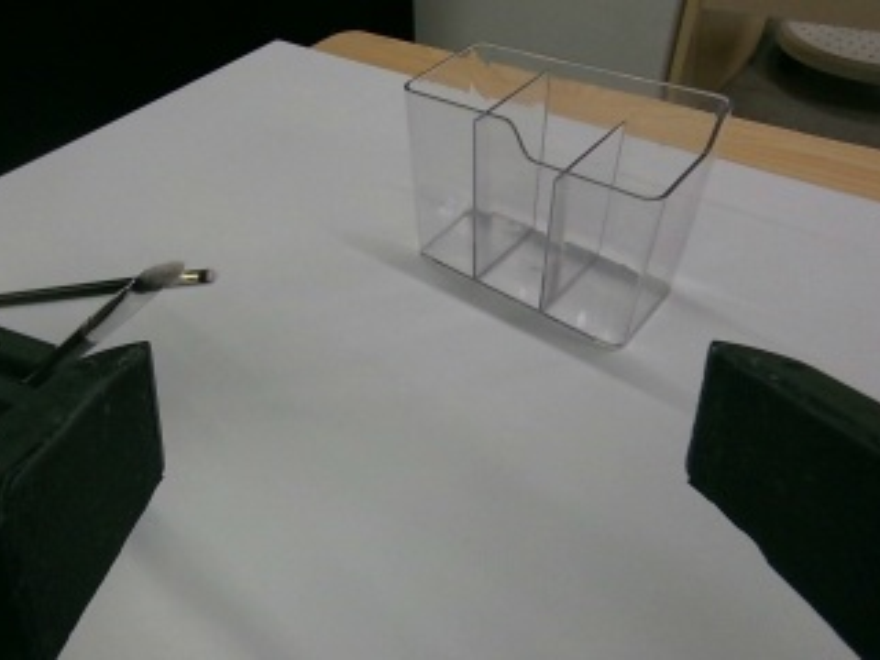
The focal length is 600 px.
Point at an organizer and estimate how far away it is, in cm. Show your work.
Position in the image: (562, 147)
Opposite edges: (505, 293), (577, 65)
Apparent size = sqrt((577 - 505)^2 + (293 - 65)^2) = 239 px
Actual size ≈ 11.2 cm
Depth = focal length * actual size / apparent size = 600 * 11.2 / 239 = 28.1 cm
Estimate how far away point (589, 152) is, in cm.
25.7
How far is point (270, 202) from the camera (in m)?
0.406
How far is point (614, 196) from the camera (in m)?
0.230
